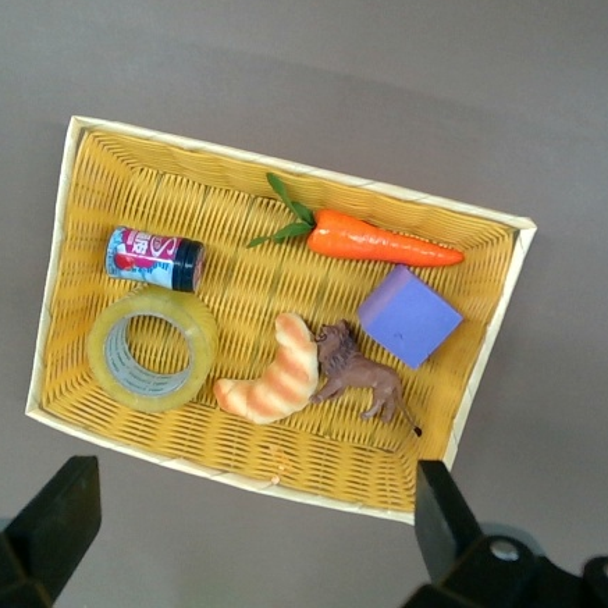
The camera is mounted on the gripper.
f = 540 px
Suppose a tracker confused the two and placed the tape at the carrot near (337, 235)'s location. In the image, is its error toward the left or right?
A. left
B. right
Answer: B
When shrinking the frame from the right edge only, which survives the crop longest, the tape or the carrot?
A. the tape
B. the carrot
Answer: A
Would it be a mistake to say the tape is bigger than the yellow basket near (138, 177)?
A. no
B. yes
Answer: B
In a smallest-to-largest lineup, would putting the tape before the yellow basket near (138, 177) be a mistake?
A. yes
B. no
Answer: B
Where should a robot be, right or left of the yellow basket near (138, 177), to pull it away from the side edge of the picture it's nearest?
A. left
B. right
Answer: B
